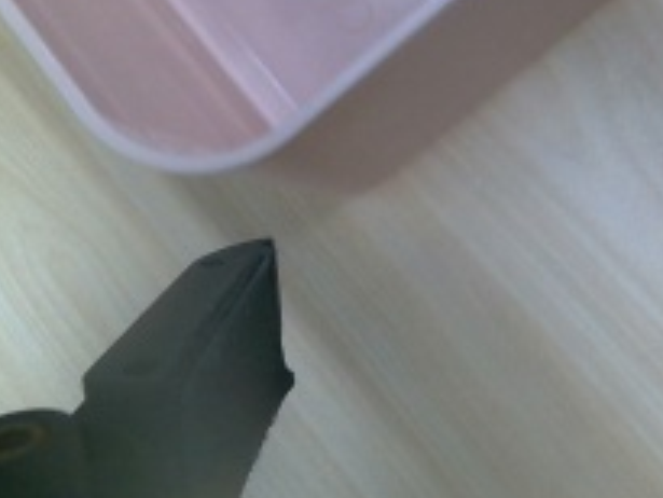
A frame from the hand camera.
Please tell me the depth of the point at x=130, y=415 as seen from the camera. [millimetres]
72mm
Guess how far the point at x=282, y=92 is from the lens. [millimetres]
250mm
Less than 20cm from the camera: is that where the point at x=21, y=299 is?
No
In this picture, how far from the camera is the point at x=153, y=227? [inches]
10.3in
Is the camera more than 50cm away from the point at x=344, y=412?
No
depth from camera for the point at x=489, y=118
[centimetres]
23.5cm
